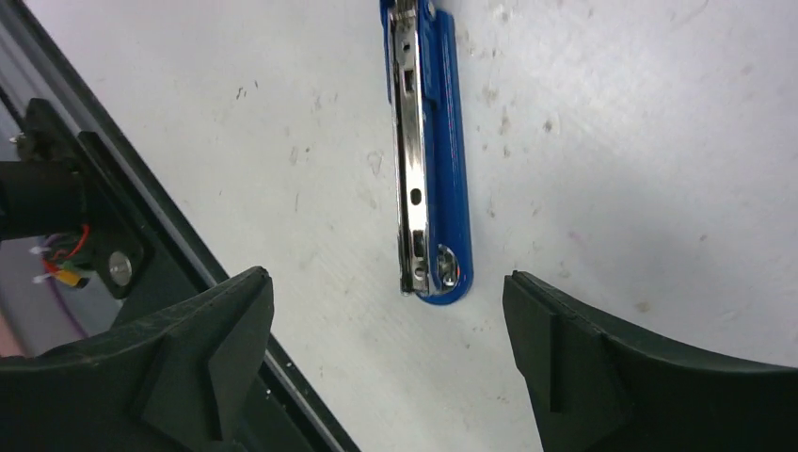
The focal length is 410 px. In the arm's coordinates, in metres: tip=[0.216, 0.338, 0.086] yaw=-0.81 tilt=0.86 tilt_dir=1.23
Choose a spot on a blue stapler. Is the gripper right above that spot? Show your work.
Blue stapler: pixel (436, 263)
Going straight down, the gripper lands at: (450, 245)
Offset right in the image ≈ -0.004 m
Offset up in the image ≈ -0.007 m
Image right, in the arm's axes = (cos(yaw), sin(yaw)) = (cos(-0.81), sin(-0.81)) = (0.689, -0.724)
Image up, in the arm's axes = (-sin(yaw), cos(yaw)) = (0.724, 0.689)
Move = offset right * image right + offset up * image up = -0.004 * (0.689, -0.724) + (-0.007) * (0.724, 0.689) = (-0.008, -0.002) m
New position = tip + move = (0.216, 0.338) + (-0.008, -0.002) = (0.208, 0.336) m
Length of the move = sqrt((-0.008)^2 + (-0.002)^2) = 0.008 m
Lined up (within 0.02 m)? 0.008 < 0.02, so yes
